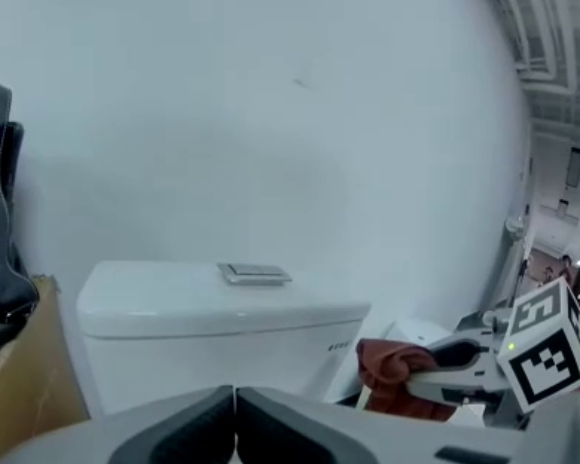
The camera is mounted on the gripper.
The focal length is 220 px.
**Between pixel [167, 130] and the tank near [222, 327], what's the distance? Give it in centimetres. Number only.**
30.3

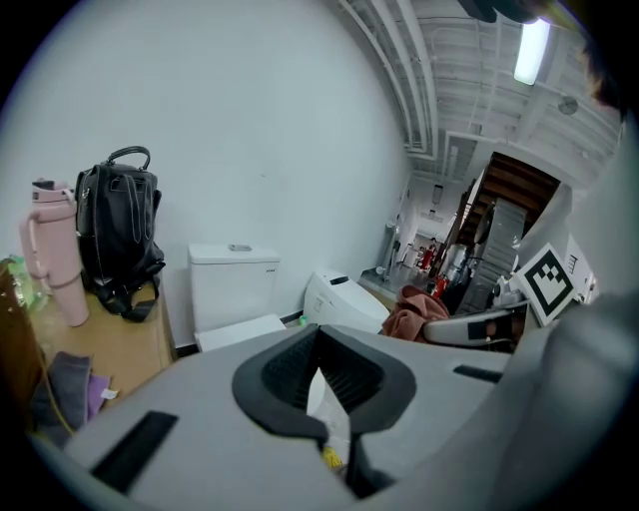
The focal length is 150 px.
**Between pixel [420, 215] and the square tank near [234, 282], what's the distance? Give it in centimetres. Number only.**
479.5

